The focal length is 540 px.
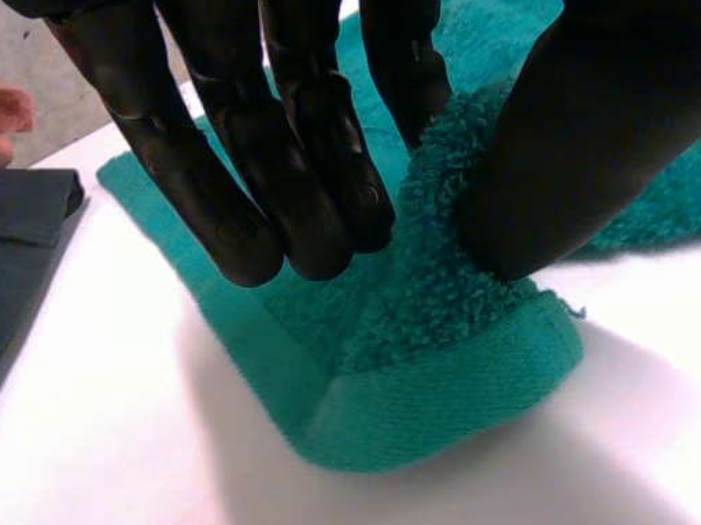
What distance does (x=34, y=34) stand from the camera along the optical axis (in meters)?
0.525

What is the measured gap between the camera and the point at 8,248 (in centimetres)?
25.5

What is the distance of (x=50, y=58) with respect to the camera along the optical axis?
1.757ft

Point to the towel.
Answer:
(432,362)

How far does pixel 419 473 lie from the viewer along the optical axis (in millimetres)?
129

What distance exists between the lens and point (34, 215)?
0.278m

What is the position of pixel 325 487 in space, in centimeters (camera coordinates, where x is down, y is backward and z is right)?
(5.7, -13.4, -0.6)

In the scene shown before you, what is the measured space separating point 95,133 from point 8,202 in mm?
307

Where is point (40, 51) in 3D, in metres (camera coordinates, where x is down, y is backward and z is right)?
(-0.199, -0.530, -0.292)

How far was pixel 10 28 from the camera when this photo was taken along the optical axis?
515 mm

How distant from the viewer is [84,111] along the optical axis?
0.563m

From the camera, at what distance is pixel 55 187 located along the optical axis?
29.8 centimetres
